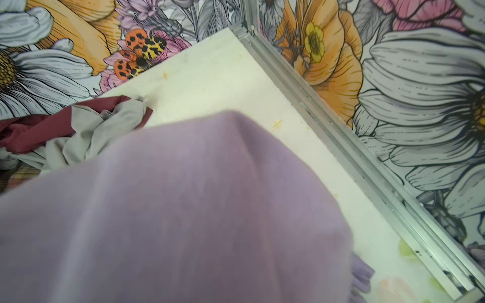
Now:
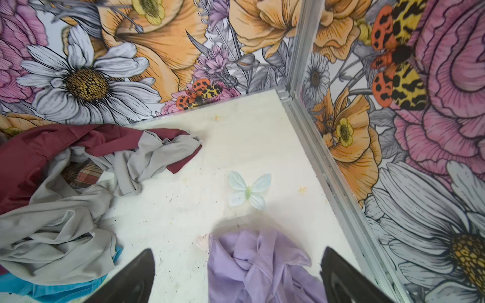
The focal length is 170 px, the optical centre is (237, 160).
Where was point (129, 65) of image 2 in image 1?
[26, 23]
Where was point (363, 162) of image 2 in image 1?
[342, 67]
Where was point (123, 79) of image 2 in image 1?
[29, 48]
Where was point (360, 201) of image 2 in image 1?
[349, 121]
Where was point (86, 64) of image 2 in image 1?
out of view
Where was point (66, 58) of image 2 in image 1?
out of view
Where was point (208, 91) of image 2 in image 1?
[148, 47]
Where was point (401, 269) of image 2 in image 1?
[409, 180]
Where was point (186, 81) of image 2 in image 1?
[115, 37]
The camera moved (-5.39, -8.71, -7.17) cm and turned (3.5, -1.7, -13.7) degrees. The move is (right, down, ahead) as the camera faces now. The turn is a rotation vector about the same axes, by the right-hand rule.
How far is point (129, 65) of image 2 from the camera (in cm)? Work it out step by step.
In image 1: (26, 23)
Lens distortion: small, but non-square pixels can throw off triangulation
Depth by eye ≈ 41.8 cm
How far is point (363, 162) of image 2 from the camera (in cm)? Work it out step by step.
In image 1: (342, 67)
Lens distortion: small, but non-square pixels can throw off triangulation
Depth by eye ≈ 36.5 cm
